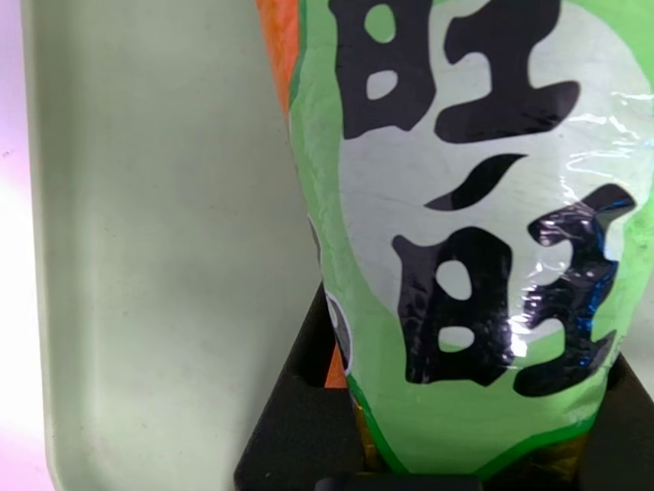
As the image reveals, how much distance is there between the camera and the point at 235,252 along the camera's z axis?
0.144m

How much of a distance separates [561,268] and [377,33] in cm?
3.3

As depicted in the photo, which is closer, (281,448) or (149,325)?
(281,448)

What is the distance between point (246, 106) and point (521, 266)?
0.099m

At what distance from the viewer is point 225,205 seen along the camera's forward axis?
141 mm

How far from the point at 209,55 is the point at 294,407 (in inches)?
3.72

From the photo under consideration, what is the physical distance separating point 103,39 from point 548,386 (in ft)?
0.446

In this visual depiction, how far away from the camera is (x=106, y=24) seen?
0.137 m

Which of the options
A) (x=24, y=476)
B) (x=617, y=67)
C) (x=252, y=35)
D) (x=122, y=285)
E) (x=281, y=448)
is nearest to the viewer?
(x=617, y=67)

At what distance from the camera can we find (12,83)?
14.8cm

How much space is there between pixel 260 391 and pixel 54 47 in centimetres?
11.0

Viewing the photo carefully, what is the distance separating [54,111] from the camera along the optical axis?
14.7cm

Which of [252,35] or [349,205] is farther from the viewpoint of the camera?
[252,35]

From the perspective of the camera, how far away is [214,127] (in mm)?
137

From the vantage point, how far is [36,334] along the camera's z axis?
0.548 ft

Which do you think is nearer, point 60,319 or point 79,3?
point 79,3

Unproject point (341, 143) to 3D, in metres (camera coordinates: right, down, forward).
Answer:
(0.002, -0.012, 0.058)

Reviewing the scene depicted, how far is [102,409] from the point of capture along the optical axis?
0.546 ft

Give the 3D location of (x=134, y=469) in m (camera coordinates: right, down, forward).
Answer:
(-0.062, 0.073, 0.170)

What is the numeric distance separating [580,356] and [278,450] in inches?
1.71

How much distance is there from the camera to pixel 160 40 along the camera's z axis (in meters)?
0.134

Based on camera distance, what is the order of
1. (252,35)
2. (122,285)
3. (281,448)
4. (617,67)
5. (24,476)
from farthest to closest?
(24,476), (122,285), (252,35), (281,448), (617,67)

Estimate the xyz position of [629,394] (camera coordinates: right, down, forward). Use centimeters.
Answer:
(4.9, 2.4, 7.4)
